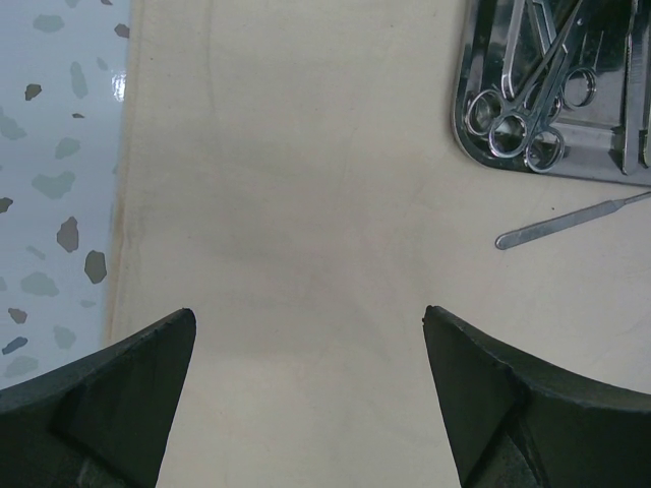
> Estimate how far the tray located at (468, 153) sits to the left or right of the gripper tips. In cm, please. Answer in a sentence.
Relative to the jaws, the side-to-side position of the tray located at (468, 153) is 9.5 cm to the right.
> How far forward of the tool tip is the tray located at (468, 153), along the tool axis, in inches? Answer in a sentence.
Only counting the approach direction, the tray located at (468, 153) is forward of the fingertip plane by 5.1 in.
